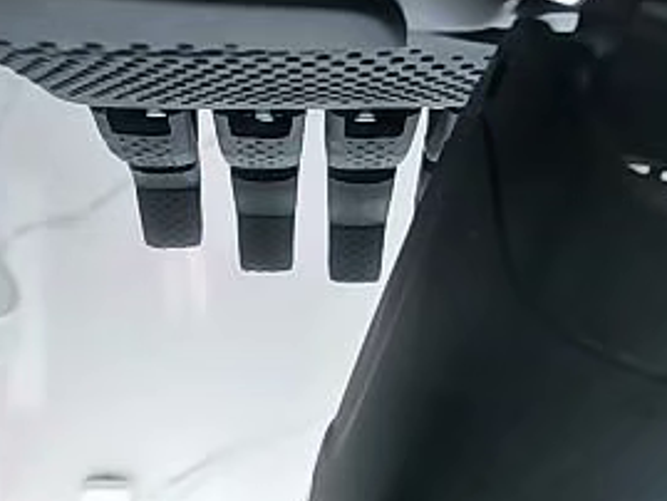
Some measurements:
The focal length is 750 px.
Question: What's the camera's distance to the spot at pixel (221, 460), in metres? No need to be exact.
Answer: about 1.09 m

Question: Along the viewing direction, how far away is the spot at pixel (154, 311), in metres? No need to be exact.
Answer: about 0.95 m

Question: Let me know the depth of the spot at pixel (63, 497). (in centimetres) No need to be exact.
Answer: about 105 cm

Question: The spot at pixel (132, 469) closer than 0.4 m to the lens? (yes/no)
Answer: no

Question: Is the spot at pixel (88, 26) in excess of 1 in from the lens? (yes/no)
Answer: yes

